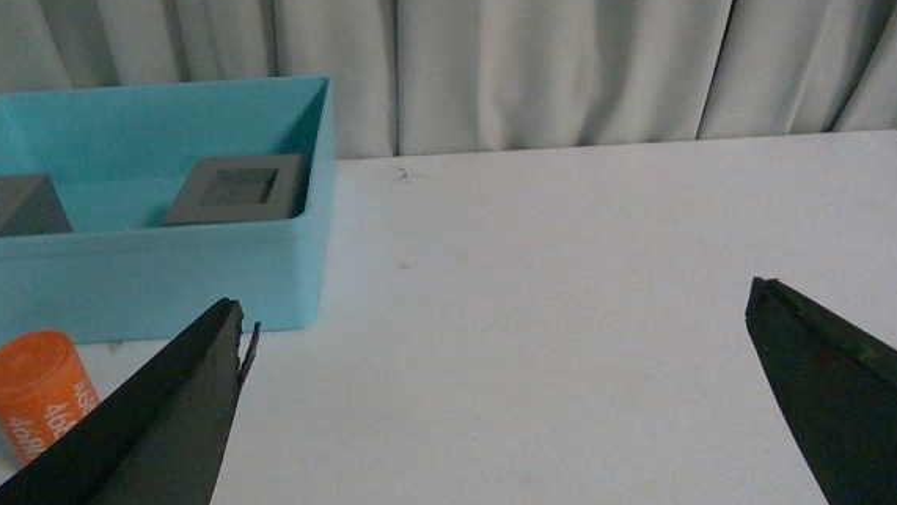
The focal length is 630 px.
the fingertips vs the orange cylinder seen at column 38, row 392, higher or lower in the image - higher
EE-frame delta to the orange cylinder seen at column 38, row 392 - 20.3 centimeters to the left, 19.0 centimeters down, 13.9 centimeters forward
